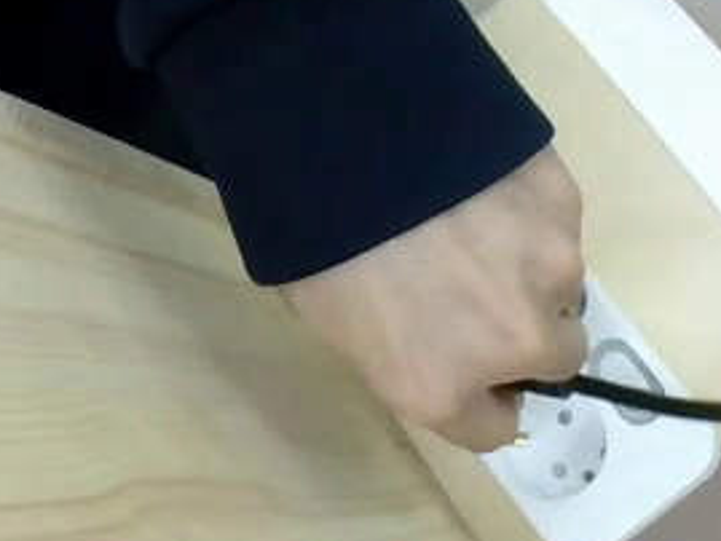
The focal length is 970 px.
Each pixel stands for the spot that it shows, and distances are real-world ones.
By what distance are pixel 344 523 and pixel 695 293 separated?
159 mm

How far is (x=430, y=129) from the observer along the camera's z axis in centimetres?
22.3

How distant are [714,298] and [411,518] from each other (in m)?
0.137

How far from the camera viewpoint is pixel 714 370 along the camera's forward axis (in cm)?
33.6

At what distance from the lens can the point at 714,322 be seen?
0.340m

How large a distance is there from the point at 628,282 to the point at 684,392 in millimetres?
48

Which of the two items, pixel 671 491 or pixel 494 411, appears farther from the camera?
pixel 671 491

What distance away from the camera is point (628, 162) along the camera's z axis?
364 mm

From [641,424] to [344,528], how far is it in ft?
0.343

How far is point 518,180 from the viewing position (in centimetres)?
23.3

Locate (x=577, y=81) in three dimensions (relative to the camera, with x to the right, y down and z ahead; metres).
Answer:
(0.085, -0.077, 0.378)

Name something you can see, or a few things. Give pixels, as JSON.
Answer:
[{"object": "plug", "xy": [558, 405]}]

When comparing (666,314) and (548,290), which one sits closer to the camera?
(548,290)

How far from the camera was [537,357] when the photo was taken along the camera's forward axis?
9.35 inches

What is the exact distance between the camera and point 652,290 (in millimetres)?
352

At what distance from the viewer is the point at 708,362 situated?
33.8 cm

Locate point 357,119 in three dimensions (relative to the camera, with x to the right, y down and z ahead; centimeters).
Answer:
(-0.1, -3.5, 22.3)
